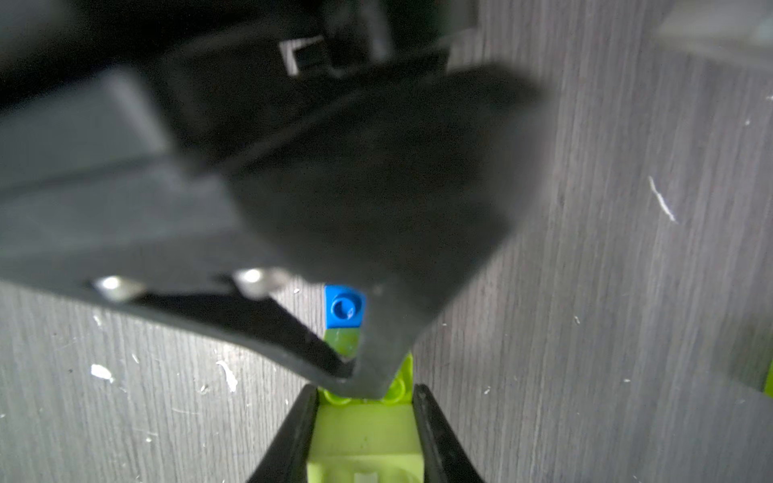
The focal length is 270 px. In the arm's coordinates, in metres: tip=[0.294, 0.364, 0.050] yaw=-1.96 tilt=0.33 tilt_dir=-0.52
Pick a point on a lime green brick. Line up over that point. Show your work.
Lime green brick: pixel (366, 445)
Spot straight below the gripper: (375, 397)
Error right in the image ≈ -0.004 m
Error up in the image ≈ 0.002 m
Image right, in the arm's axes = (cos(yaw), sin(yaw)) = (cos(-1.96), sin(-1.96)) = (-0.379, -0.925)
Image up, in the arm's axes = (-sin(yaw), cos(yaw)) = (0.925, -0.379)
Move = error right × image right + error up × image up = -0.004 × (-0.379, -0.925) + 0.002 × (0.925, -0.379) = (0.003, 0.003) m
Goal = tip + move = (0.294, 0.364) + (0.003, 0.003) = (0.297, 0.367) m
Length of the move = √(0.003² + 0.003²) = 0.004 m
Lined up before moving (within 0.02 m)? 0.004 < 0.02, so yes
